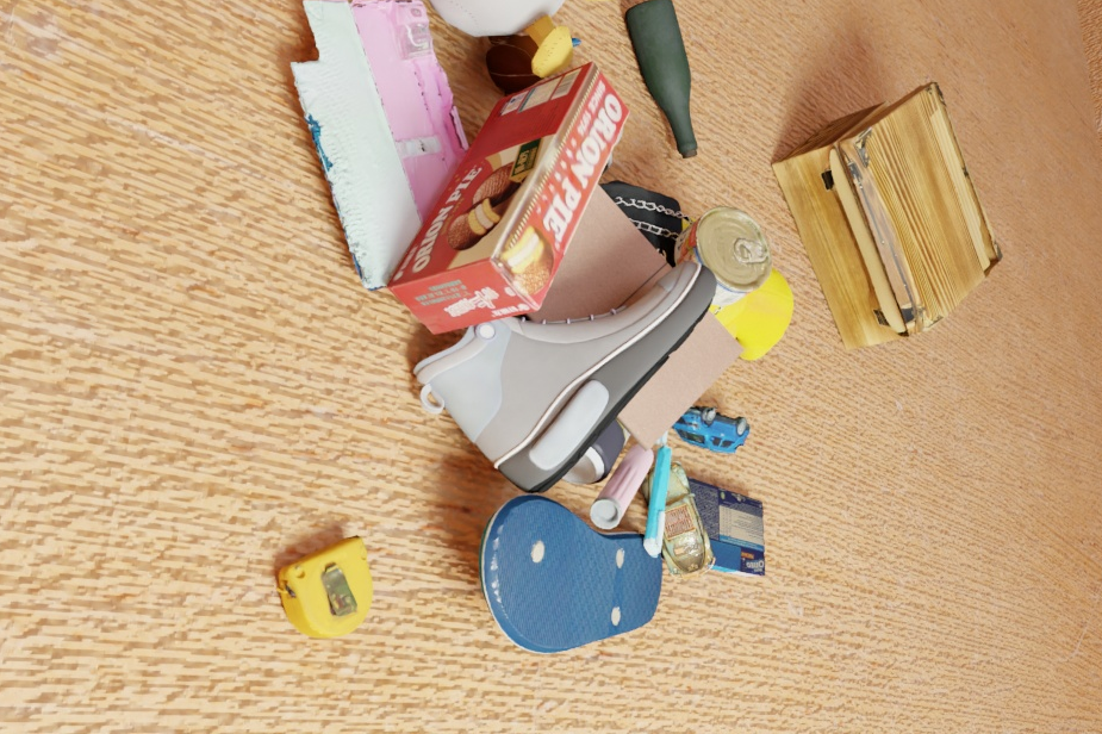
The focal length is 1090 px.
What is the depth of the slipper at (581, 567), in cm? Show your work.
Edges: (479, 574), (662, 574)
Physical size across the line of sight ≈ 15.1 cm
Size in the image = 662 - 479 = 183 px
Depth = focal length · physical size / size in the image = 1090 · 15.1 / 183 = 89.9 cm
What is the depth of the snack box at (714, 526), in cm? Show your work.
Edges: (676, 464), (676, 575)
Physical size across the line of sight ≈ 11.3 cm
Size in the image = 575 - 464 = 111 px
Depth = focal length · physical size / size in the image = 1090 · 11.3 / 111 = 111.0 cm
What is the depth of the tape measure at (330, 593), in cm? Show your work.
Edges: (341, 540), (341, 636)
Physical size across the line of sight ≈ 6.6 cm
Size in the image = 636 - 540 = 96 px
Depth = focal length · physical size / size in the image = 1090 · 6.6 / 96 = 74.9 cm
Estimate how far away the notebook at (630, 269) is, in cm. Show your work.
Edges: (566, 250), (699, 399)
Physical size across the line of sight ≈ 17.8 cm
Size in the image = √((699 - 566)² + (399 - 250)²) = 200 px
Depth = focal length · physical size / size in the image = 1090 · 17.8 / 200 = 97.0 cm
